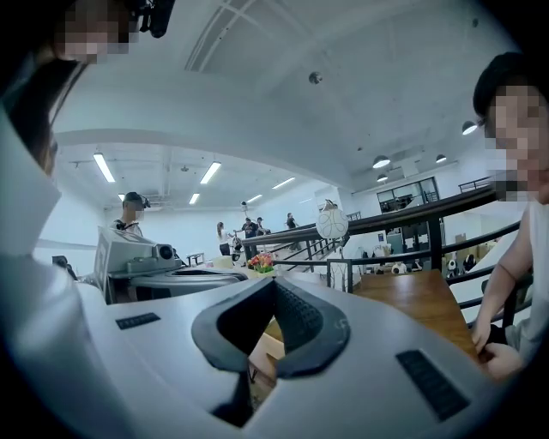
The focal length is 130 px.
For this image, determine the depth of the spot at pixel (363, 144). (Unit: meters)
3.291 meters

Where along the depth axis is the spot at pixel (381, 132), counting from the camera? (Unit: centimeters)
276.1 centimeters

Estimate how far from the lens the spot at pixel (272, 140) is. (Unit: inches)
81.8 inches

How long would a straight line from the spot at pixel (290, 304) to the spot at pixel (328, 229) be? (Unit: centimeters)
42.8 centimeters

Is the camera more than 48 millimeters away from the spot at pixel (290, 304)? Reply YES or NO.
YES

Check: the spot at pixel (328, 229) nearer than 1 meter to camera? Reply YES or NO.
YES

